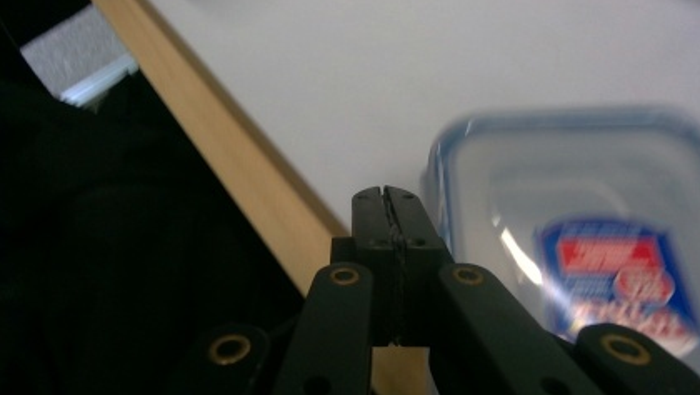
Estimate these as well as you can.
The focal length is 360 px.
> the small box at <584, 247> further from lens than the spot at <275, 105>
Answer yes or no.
no
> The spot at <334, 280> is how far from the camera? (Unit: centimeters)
approximately 7.3 centimeters
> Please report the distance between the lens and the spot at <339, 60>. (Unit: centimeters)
approximately 20.7 centimeters
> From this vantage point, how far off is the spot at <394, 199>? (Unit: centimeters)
approximately 11.3 centimeters
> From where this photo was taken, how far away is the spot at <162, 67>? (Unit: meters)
approximately 0.232 meters
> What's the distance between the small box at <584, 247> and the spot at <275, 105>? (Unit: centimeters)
approximately 16.5 centimeters
